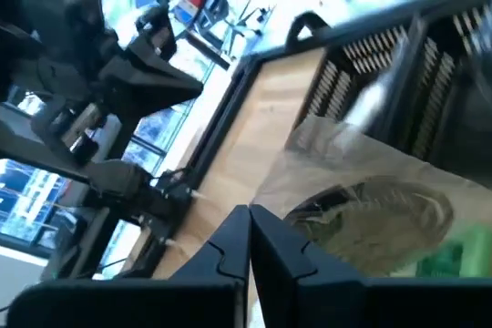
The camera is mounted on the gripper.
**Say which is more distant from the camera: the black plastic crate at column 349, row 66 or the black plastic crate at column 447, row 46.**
The black plastic crate at column 349, row 66, I'd say.

